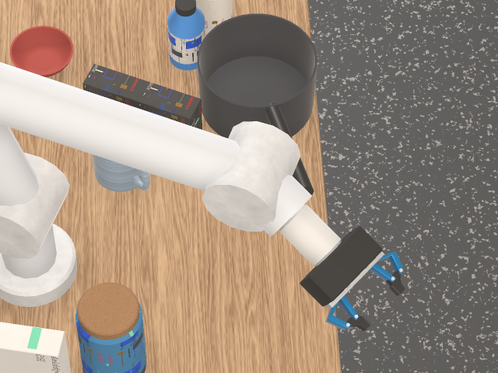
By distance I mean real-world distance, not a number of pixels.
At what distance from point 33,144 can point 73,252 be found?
221 millimetres

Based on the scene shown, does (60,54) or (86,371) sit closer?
(86,371)

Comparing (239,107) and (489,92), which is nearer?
(239,107)

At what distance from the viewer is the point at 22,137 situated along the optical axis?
2.725 meters

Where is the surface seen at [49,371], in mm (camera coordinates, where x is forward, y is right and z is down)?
(2363, -248, 231)

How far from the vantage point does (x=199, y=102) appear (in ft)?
8.675

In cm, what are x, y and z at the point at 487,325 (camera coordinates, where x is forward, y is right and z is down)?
(363.6, 45.6, 26.5)

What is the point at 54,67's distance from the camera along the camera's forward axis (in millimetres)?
2792

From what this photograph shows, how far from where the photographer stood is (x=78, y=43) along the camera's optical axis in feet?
9.262

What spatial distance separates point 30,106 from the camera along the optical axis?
227.1 cm

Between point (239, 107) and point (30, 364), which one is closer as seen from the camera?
point (30, 364)

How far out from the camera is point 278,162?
234.1 cm

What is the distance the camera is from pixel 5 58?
280.7 cm

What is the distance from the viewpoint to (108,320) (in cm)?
237.8

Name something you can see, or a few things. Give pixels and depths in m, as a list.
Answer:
- pot (257,76): 2.784 m
- bottle (185,34): 2.727 m

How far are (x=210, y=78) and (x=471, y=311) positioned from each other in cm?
107.3

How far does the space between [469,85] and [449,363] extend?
2.195 feet

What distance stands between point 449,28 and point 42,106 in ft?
6.295
